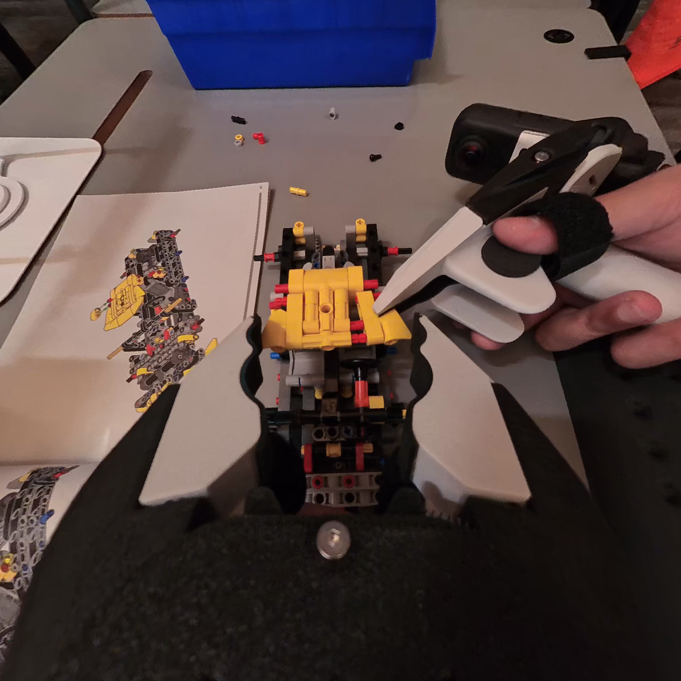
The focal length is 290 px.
What is the distance between the camera and the lego car chassis near (331,390) in centimeters? Digits only.
15.9

Is the blue bin near (294,44) farther from the camera than the yellow panel assembly near (320,317)?
Yep

how far is it the lego car chassis near (331,390) to the yellow panel assembly near (320,317)
In centimeters, please. Digits only.
4.3

